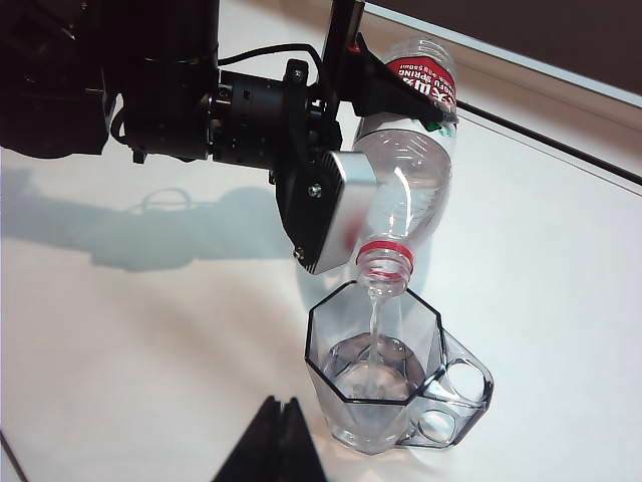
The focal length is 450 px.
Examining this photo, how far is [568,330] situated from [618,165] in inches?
9.33

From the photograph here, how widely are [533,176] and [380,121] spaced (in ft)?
0.926

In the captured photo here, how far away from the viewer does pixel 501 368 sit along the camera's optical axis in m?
0.353

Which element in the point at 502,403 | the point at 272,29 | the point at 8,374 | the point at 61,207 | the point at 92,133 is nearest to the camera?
the point at 92,133

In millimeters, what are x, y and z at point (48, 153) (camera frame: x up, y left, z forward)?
(55, 176, 291)

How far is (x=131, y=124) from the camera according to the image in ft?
0.917

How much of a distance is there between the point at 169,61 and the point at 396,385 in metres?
0.260

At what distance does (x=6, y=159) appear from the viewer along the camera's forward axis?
0.548 meters

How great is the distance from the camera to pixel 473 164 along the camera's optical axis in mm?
512

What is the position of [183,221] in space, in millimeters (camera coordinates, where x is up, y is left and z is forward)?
(19, 147, 469)

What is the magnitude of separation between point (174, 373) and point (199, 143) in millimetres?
184

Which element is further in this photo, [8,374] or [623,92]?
[623,92]

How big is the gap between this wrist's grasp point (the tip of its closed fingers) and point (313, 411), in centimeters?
25.6

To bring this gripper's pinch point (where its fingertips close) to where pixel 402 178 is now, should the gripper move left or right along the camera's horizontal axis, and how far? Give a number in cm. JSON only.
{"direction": "right", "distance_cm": 5.3}

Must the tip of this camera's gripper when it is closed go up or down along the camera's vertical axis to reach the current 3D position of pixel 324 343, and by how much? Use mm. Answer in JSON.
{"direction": "down", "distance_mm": 33}

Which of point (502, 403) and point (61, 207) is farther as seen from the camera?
point (61, 207)

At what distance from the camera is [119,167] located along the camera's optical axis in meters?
0.529

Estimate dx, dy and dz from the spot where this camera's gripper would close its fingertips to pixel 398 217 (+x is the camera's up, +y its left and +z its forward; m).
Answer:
(0.050, -0.049, 0.159)

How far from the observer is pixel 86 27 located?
0.809 ft

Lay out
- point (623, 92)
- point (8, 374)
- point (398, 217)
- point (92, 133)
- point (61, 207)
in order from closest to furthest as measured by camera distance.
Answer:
point (398, 217), point (92, 133), point (8, 374), point (61, 207), point (623, 92)

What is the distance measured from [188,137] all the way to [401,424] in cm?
21.7

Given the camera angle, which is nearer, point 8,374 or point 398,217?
point 398,217

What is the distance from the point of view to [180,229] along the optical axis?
1.513 ft

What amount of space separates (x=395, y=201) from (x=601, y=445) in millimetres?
228

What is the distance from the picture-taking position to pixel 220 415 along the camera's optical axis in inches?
13.24

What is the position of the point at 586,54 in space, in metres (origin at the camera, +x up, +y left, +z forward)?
(0.230, -0.324, 0.571)

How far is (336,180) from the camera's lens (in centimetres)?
22.5
